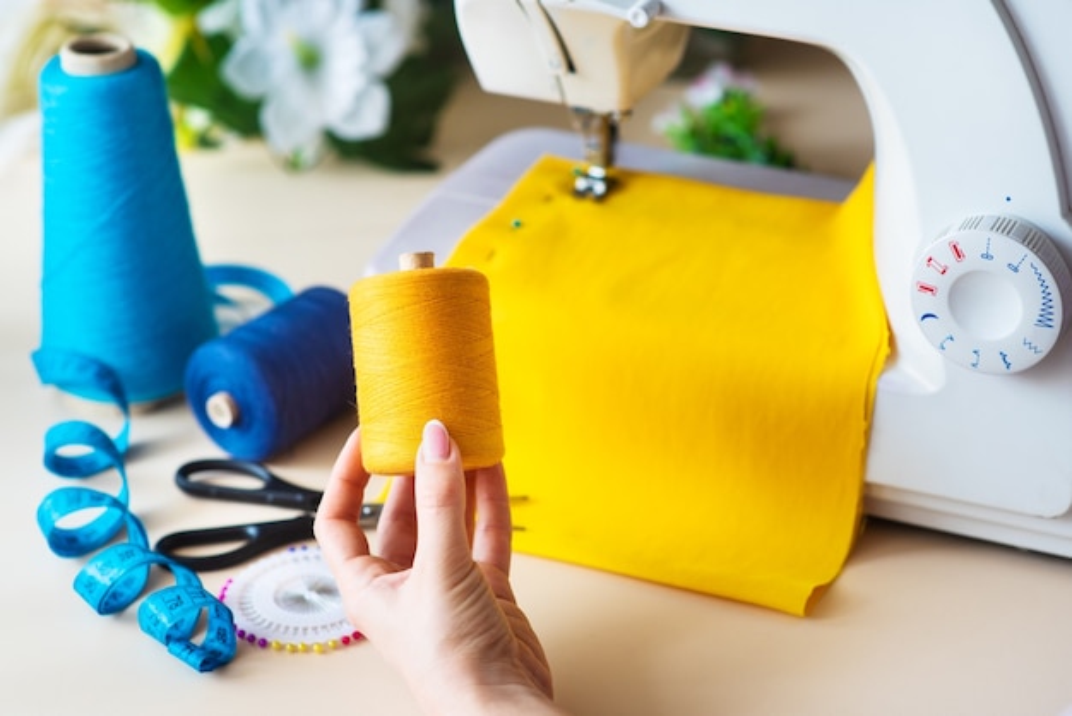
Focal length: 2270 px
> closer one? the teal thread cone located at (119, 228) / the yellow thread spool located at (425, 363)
The yellow thread spool.
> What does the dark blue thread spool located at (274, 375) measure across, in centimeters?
~6.1 cm.
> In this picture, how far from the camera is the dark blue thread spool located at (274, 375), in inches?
~42.1 in.
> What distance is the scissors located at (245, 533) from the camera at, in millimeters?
~1029 mm.
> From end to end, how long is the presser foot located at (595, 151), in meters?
~0.041 m.
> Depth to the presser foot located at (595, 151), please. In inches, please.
~43.1 in.
